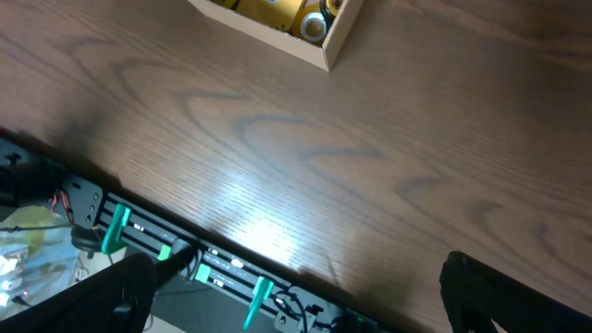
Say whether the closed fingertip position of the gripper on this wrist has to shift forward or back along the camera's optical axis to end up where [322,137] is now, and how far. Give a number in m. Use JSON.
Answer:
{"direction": "forward", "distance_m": 0.310}

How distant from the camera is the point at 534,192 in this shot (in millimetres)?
368

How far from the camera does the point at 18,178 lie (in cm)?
39.9

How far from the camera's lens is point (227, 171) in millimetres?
430

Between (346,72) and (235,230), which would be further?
(235,230)

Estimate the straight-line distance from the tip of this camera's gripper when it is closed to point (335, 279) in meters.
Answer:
0.351

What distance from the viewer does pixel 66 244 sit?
0.458 m

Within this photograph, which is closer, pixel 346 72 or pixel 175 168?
pixel 346 72

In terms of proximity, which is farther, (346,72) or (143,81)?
(143,81)

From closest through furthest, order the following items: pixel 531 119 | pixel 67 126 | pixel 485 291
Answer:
1. pixel 485 291
2. pixel 531 119
3. pixel 67 126

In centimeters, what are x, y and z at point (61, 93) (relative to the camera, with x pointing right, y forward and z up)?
(-36.2, 46.4, 11.1)

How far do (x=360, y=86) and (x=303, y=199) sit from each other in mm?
168

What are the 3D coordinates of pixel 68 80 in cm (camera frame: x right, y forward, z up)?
(-34.7, 46.0, 13.0)

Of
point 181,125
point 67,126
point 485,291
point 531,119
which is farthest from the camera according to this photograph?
point 67,126

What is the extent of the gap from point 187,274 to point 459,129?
16.33 inches

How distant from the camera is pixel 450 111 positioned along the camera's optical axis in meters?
0.376

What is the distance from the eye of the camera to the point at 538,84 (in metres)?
0.358

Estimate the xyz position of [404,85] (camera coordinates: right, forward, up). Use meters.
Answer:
(0.142, 0.383, 0.102)

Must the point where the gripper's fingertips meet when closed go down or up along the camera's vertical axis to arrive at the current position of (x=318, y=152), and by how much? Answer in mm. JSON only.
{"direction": "up", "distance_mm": 52}

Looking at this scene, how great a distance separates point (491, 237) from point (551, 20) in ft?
0.881

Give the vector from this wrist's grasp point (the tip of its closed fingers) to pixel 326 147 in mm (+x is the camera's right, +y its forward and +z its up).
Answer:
(44, 310, 59)

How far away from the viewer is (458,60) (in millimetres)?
370

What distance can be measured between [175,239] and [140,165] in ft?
0.410

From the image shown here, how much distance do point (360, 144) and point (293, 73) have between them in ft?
0.428

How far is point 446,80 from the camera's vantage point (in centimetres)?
37.4

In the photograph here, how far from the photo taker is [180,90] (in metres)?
0.431

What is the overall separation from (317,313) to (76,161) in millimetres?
432
